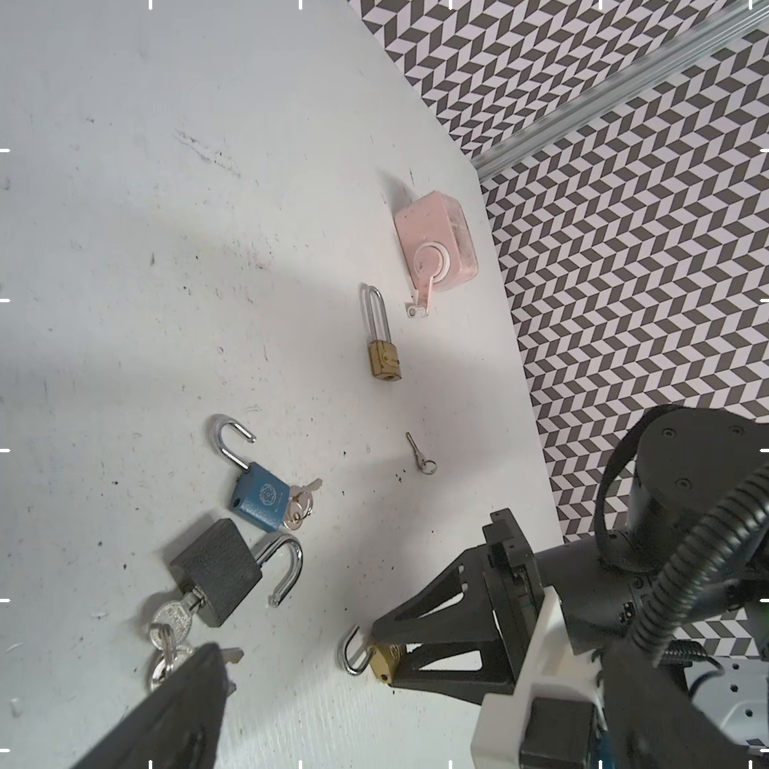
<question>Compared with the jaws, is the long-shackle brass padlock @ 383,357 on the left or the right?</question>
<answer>Left</answer>
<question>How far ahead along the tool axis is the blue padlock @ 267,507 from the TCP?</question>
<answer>113 millimetres</answer>
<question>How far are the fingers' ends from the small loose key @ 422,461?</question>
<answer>280 millimetres</answer>
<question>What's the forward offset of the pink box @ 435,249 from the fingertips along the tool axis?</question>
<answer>378 millimetres</answer>
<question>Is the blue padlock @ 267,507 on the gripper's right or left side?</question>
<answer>Left</answer>
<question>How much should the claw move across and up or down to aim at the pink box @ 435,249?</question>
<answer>32 millimetres to the right / 35 millimetres up</answer>
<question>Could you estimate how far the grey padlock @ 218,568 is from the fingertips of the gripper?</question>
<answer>119 millimetres</answer>
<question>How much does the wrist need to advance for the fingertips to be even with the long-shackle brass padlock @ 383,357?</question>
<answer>264 millimetres</answer>
